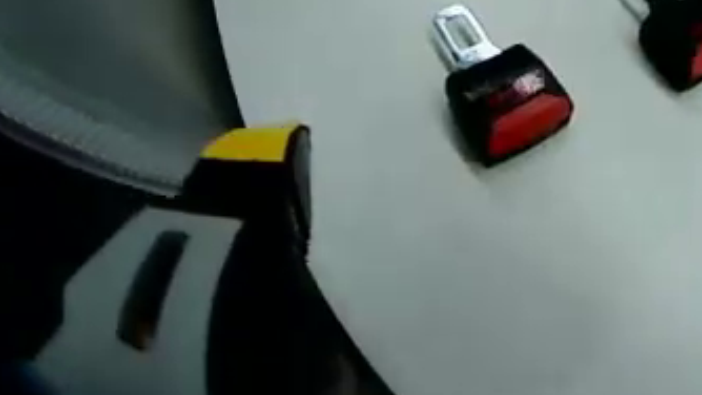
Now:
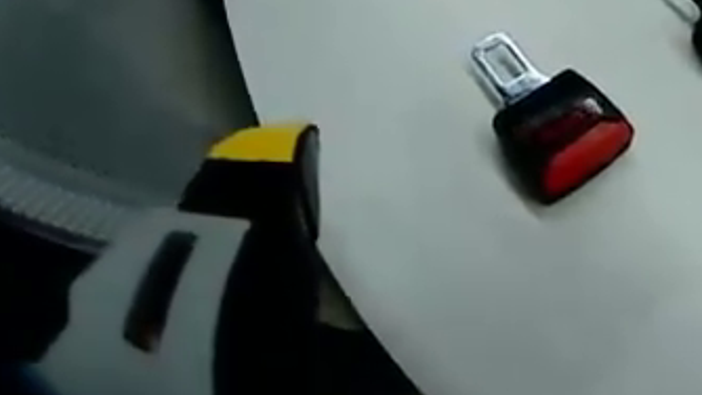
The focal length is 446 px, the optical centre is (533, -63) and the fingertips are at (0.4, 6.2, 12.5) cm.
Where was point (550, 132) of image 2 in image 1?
[496, 99]
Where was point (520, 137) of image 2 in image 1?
[468, 101]
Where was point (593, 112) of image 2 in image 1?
[538, 85]
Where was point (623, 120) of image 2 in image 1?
[564, 96]
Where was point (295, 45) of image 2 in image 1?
out of view
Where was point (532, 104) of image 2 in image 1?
[483, 71]
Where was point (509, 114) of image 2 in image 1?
[461, 78]
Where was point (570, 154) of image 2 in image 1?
[514, 121]
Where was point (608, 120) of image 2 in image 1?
[551, 94]
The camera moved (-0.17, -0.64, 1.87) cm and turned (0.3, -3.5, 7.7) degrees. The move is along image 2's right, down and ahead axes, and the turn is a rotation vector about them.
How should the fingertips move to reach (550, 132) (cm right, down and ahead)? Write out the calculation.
Match in image 1: (496, 99)
Lens distortion: too large to triangulate
Estimated depth ≈ 17.1 cm
Right of the camera ≈ 0.7 cm
Down from the camera ≈ 8.0 cm
Offset = (right, down, depth) - fingertips = (0.7, 8.0, 17.1) - (0.4, 6.2, 12.5) = (0.3, 1.8, 4.6) cm
Would the fingertips close on that exact spot? no
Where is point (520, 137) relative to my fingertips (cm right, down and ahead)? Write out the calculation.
Match in image 1: (468, 101)
Lens distortion: too large to triangulate
Estimated depth ≈ 17.3 cm
Right of the camera ≈ -0.6 cm
Down from the camera ≈ 8.4 cm
Offset = (right, down, depth) - fingertips = (-0.6, 8.4, 17.3) - (0.4, 6.2, 12.5) = (-1.0, 2.2, 4.8) cm
Would the fingertips close on that exact spot? no
